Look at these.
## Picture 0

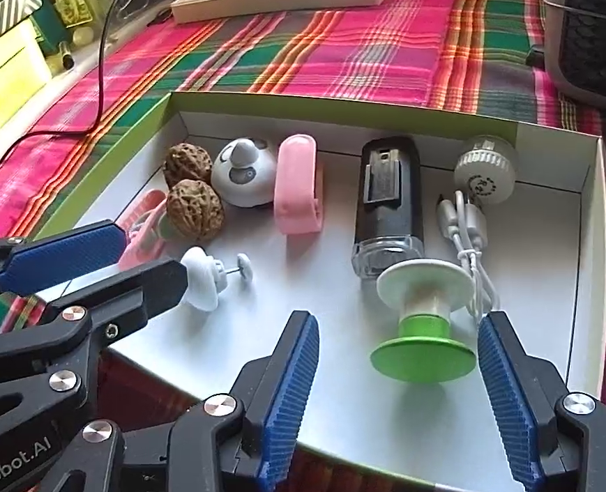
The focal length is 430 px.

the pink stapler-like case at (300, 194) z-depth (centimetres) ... 18.1
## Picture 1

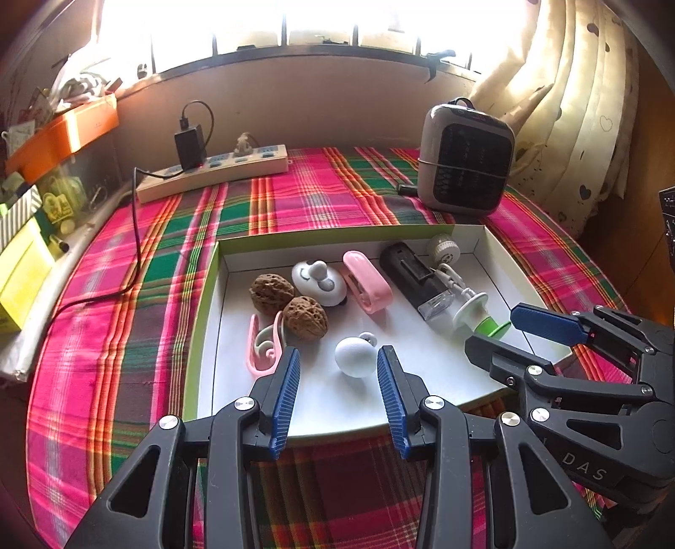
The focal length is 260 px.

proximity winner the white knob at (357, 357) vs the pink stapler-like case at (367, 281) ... white knob
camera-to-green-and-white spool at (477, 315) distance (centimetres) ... 15.9
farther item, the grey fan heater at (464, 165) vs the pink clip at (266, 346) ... grey fan heater
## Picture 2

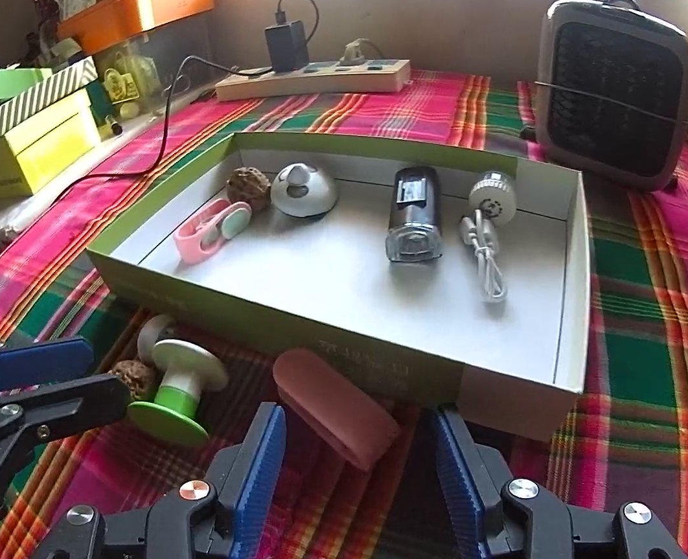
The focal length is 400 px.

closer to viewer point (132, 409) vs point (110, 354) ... point (132, 409)
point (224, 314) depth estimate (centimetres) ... 15.8
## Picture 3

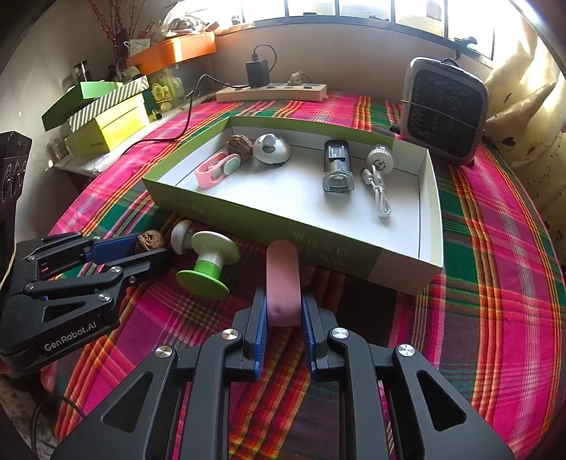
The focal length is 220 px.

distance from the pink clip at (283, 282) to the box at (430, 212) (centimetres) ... 12.0
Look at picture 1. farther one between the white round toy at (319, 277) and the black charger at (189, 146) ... black charger
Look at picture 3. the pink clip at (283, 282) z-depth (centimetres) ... 11.1
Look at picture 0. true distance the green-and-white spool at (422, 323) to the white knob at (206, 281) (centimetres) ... 8.5
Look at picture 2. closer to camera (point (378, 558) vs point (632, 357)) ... point (378, 558)
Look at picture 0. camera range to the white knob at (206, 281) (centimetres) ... 16.6
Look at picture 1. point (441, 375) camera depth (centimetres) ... 15.4
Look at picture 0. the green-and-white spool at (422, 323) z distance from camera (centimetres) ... 12.6
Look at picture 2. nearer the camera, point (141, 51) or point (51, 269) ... point (51, 269)
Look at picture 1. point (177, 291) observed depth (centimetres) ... 19.6
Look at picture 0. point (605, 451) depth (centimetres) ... 5.5
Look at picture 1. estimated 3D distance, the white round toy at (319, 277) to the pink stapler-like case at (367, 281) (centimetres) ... 3.3
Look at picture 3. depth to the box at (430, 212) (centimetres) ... 13.4
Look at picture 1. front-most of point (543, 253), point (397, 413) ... point (397, 413)
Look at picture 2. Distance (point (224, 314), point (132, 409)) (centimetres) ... 5.4
